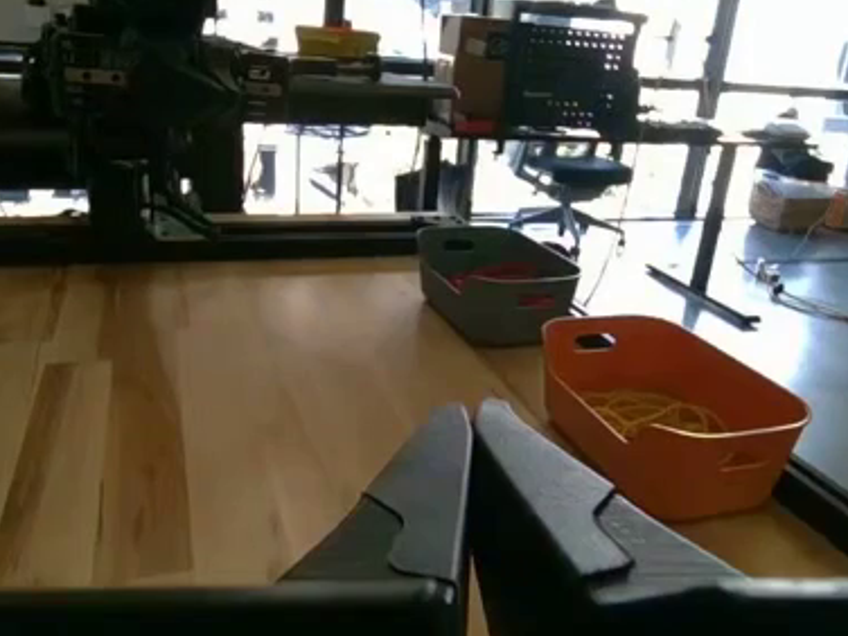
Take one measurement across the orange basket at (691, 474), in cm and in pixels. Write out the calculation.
True size ≈ 15.3 cm
Opposite edges: (544, 347), (772, 484)
Apparent size = √((772 − 544)² + (484 − 347)²) = 266 px
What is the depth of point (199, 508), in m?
0.371
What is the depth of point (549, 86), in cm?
247.0
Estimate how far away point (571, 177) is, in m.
3.580
